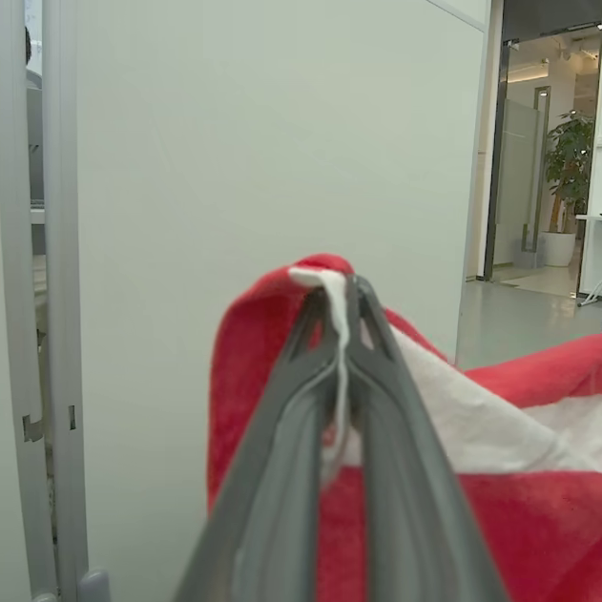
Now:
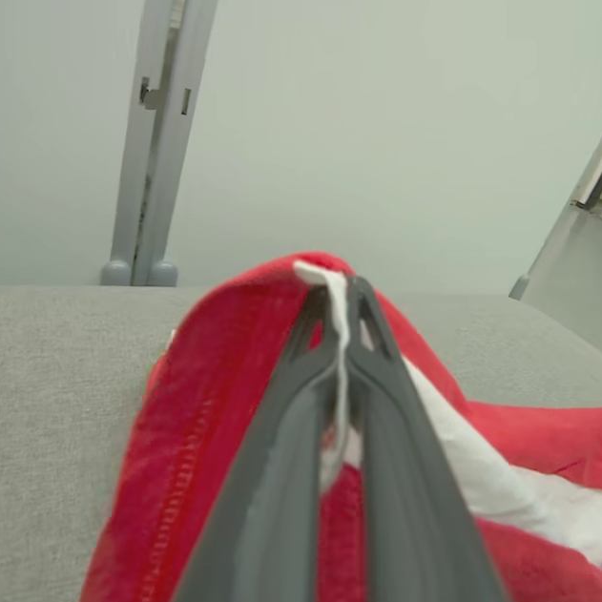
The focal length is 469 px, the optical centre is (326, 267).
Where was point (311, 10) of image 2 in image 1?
[172, 288]
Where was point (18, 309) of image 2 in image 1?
out of view
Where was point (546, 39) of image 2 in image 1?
[384, 219]
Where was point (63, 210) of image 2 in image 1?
out of view
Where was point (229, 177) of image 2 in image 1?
[138, 456]
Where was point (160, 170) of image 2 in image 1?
[66, 482]
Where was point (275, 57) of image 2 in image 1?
[151, 338]
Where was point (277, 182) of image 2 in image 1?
[186, 438]
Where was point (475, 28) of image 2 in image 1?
[321, 237]
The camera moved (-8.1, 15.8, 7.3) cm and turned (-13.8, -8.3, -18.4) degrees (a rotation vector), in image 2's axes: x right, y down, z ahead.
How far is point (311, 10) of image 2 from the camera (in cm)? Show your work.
In image 1: (172, 288)
Lens distortion: small
Without the rotation = (172, 288) rotated by (13.8, 8.3, 18.4) degrees = (259, 138)
Shift in y = 138 - 10 = 128 px
Pixels from centre = 138 - 267 = -129 px
Depth = (focal length · move down - pixels from centre · move ahead) / shift = (469 · 15.8 - (-129) · 7.3) / 128 = (7410.2 - (-941.7)) / 128 = 8351.9 / 128 = 65.2 cm
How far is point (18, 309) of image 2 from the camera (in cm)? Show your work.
In image 1: out of view, so can't triangulate
Estimated depth ≈ 34.2 cm
